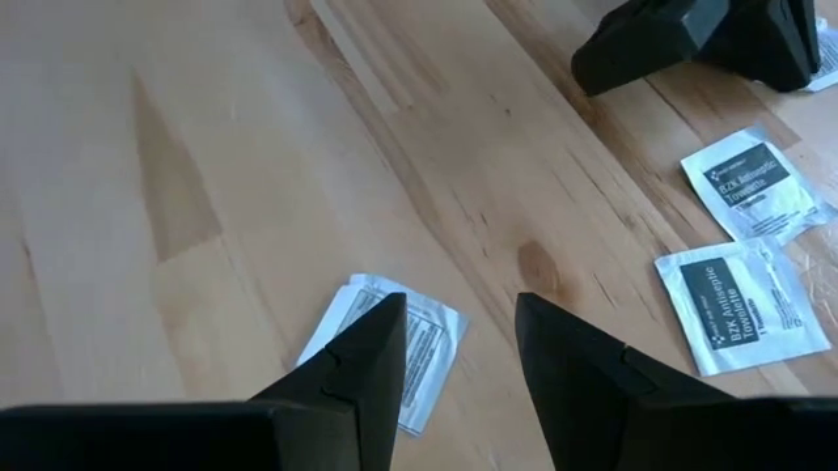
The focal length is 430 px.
Left of the end effector or right of it, where's the white packet at <737, 293>?
(A) left
(B) right
B
Please estimate how far the white packet at <737, 293> lies ahead of the gripper tips along its pointing axis.
(A) 13.2 cm
(B) 6.4 cm
B
